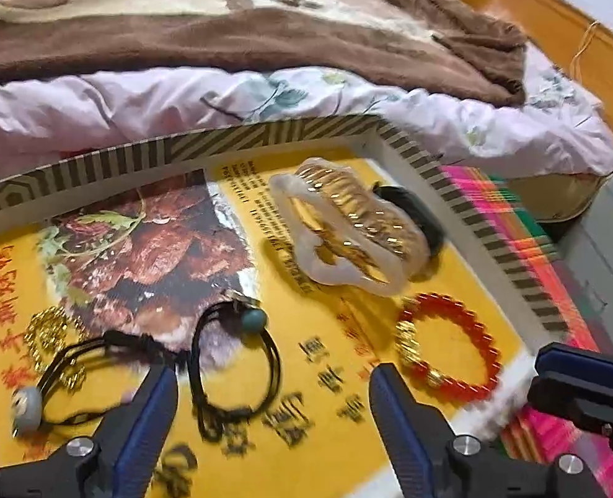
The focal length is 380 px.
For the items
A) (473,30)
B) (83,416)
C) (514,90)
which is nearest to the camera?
(83,416)

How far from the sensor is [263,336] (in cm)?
18.3

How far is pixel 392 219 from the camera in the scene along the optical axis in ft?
0.647

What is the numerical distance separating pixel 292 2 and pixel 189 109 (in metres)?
0.637

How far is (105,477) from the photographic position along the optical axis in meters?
0.063

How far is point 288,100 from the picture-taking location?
1.568 ft

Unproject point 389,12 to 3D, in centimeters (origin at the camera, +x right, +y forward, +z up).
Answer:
(30.4, 112.7, 83.0)

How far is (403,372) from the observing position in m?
0.192

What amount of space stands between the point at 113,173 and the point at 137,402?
16.6cm

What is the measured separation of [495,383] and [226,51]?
1.765 ft

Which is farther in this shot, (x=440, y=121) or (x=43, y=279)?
(x=440, y=121)

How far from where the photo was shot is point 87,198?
0.681 feet

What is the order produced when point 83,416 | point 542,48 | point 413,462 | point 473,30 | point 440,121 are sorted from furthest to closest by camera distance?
point 542,48 → point 473,30 → point 440,121 → point 83,416 → point 413,462

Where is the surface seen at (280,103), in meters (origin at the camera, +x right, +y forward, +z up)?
(-0.031, 0.471, 0.190)

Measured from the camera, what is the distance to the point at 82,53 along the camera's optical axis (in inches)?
16.17

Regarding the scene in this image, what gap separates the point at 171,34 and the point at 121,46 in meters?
0.102

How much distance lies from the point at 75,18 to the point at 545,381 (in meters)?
0.793

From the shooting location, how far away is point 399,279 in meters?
0.186

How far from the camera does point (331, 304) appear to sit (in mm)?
207

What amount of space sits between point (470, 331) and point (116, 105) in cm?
43.7

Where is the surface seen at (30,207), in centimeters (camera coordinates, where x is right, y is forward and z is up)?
(-16.4, 18.4, 2.7)

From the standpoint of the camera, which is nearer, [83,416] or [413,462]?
[413,462]

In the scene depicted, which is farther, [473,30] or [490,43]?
[473,30]
